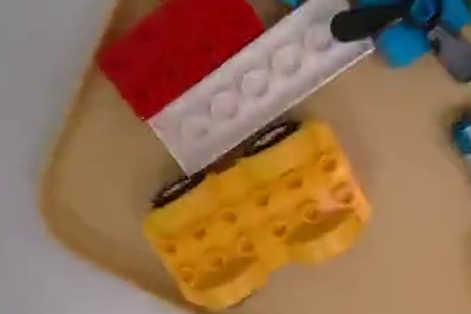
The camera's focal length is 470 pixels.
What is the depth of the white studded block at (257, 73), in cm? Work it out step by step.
Physical size ≈ 3.2 cm
Edges: (241, 51), (285, 111)
Apparent size = √((285 − 241)² + (111 − 51)²) = 74 px
Depth = focal length × physical size ÷ apparent size = 470 × 3.2 ÷ 74 = 20.3 cm
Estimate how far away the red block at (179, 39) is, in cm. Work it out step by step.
Physical size ≈ 3.4 cm
Edges: (156, 10), (207, 74)
Apparent size = √((207 − 156)² + (74 − 10)²) = 82 px
Depth = focal length × physical size ÷ apparent size = 470 × 3.4 ÷ 82 = 19.5 cm
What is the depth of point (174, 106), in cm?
21.2
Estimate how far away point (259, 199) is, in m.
0.214
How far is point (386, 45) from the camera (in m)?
0.192
